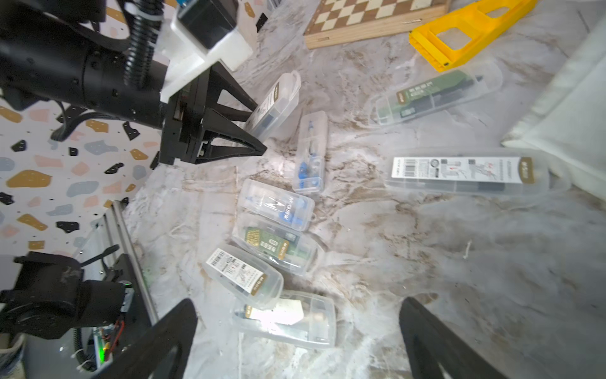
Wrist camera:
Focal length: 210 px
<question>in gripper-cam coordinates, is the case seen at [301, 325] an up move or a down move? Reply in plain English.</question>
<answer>Down, toward the case seen at [301, 325].</answer>
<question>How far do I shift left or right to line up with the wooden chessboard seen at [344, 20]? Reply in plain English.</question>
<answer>77 mm right, roughly.</answer>
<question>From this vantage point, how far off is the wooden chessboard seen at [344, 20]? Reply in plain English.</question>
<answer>375 mm or so.</answer>
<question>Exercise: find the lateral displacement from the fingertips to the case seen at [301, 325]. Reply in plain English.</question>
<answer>Just about 2 mm right.</answer>
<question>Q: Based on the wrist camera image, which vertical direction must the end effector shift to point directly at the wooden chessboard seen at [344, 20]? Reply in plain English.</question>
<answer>Nudge it up.</answer>
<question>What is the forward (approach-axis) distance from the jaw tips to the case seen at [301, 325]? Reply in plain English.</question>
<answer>That'd be 70 mm.</answer>
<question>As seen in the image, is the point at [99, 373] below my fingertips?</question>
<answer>Yes.</answer>
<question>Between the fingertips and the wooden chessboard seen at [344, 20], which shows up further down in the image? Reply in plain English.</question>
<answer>In the image, the fingertips appear further down.</answer>
